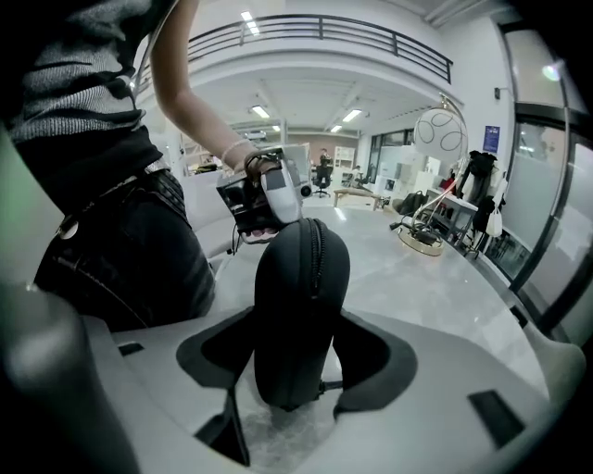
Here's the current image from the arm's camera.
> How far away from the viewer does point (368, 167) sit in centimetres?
471.1 centimeters
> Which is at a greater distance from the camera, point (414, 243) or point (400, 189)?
point (400, 189)
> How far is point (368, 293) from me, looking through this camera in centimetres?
20.9 centimeters
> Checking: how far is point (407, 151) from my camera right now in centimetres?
237.6 centimeters
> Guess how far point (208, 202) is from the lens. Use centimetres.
113.2 centimeters
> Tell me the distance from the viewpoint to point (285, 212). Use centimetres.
11.8 centimeters
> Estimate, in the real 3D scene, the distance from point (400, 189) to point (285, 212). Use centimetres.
376.0 centimeters
